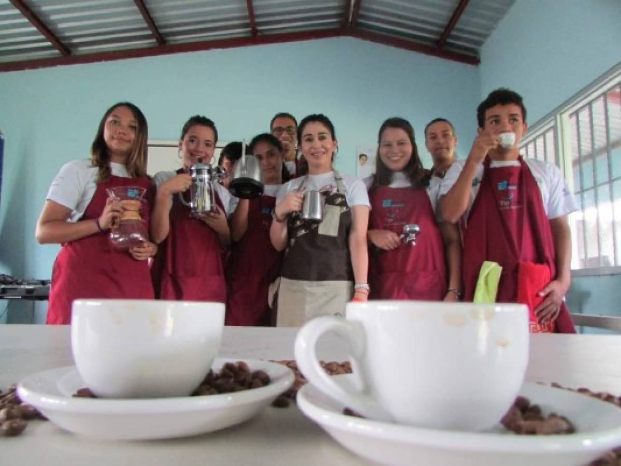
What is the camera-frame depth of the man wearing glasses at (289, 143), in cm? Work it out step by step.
Opposite edges: (281, 112), (291, 177)
Physical size across the view ~ 27.8 cm
Size in pixels = sqrt((291 - 281)**2 + (177 - 112)**2) = 66 px
Focal length ~ 500 px
Distance = focal length * physical size / size in pixels = 500 * 27.8 / 66 = 210.6 cm
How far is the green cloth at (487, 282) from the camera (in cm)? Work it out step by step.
Opposite edges: (491, 261), (483, 303)
Physical size across the view ~ 12.0 cm
Size in pixels = sqrt((491 - 483)**2 + (303 - 261)**2) = 43 px
Distance = focal length * physical size / size in pixels = 500 * 12.0 / 43 = 139.5 cm
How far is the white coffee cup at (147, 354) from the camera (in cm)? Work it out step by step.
Opposite edges: (71, 348), (220, 348)
Physical size across the view ~ 10.4 cm
Size in pixels = 220 - 71 = 149 px
Distance = focal length * physical size / size in pixels = 500 * 10.4 / 149 = 34.9 cm
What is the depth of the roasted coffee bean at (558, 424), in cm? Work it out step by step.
Opposite edges: (542, 428), (574, 427)
Physical size across the view ~ 1.8 cm
Size in pixels = sqrt((574 - 542)**2 + (428 - 427)**2) = 32 px
Distance = focal length * physical size / size in pixels = 500 * 1.8 / 32 = 28.1 cm
